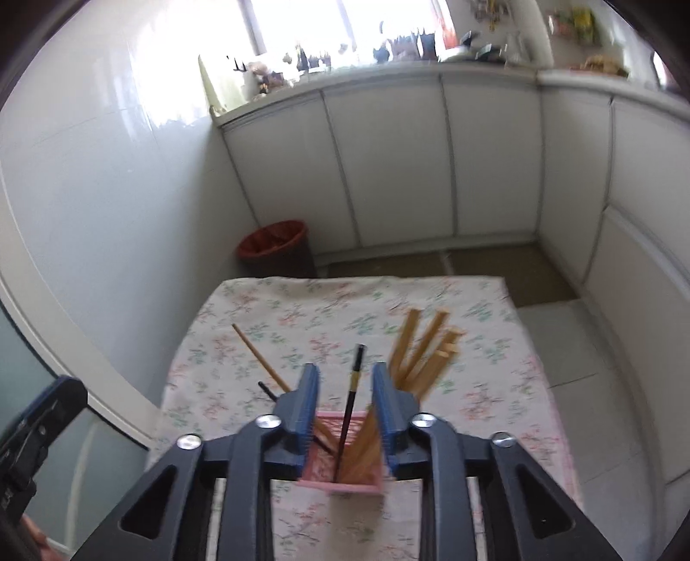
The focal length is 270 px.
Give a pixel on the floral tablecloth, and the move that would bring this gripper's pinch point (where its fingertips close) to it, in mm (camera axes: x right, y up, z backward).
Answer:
(302,311), offset (-84, 21, -363)

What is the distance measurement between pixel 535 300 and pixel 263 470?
0.990m

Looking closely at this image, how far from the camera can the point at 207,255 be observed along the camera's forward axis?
2.370ft

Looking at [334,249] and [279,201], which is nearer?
[279,201]

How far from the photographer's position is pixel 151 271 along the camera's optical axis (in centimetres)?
50.5

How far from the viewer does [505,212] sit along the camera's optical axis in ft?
2.944

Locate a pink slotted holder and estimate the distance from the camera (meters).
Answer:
[354,486], 0.180 meters

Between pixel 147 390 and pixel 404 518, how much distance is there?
22.03 inches

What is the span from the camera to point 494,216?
0.920 m

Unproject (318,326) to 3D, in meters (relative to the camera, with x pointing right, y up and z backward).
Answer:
(-0.049, -0.039, -0.459)

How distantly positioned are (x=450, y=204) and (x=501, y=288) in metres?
0.608

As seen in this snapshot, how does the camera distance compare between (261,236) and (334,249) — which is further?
(334,249)

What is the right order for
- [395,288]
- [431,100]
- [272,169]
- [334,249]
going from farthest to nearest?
[334,249] → [272,169] → [431,100] → [395,288]

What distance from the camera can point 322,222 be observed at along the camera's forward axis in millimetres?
1011

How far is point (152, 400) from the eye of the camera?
1.484 ft

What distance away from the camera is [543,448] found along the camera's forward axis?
0.717 feet

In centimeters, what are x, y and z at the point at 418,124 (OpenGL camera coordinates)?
(23.9, 59.8, -72.1)

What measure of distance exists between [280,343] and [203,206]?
559 mm

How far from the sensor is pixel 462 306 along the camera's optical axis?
41.8 cm

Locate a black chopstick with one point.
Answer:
(352, 389)
